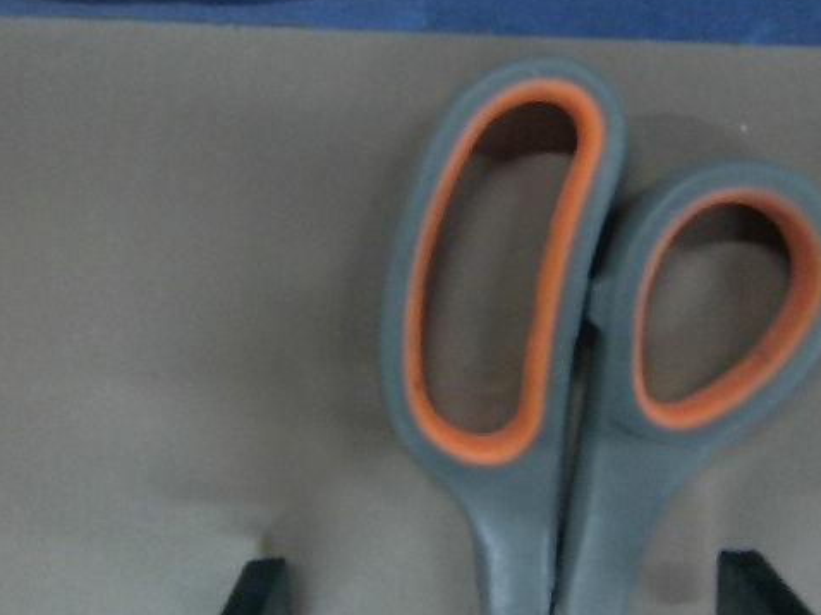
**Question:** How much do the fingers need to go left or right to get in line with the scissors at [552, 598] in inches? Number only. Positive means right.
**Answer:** 0.3

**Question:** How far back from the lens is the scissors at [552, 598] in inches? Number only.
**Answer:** 5.7

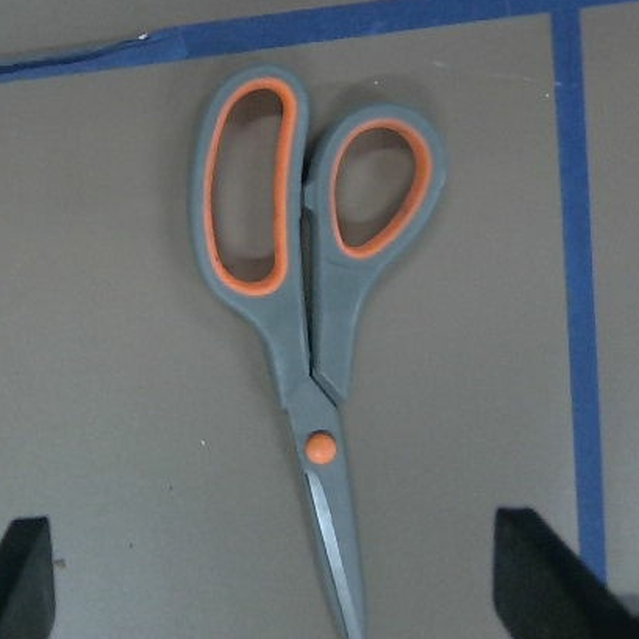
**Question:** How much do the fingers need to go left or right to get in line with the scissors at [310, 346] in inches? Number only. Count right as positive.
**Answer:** 0.7

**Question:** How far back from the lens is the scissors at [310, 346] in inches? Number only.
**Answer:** 9.1

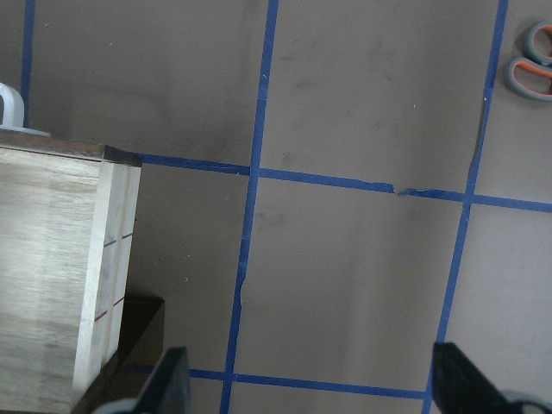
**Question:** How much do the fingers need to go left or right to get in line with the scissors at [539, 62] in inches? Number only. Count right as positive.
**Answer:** 10.3

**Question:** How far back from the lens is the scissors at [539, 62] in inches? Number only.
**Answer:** 16.5

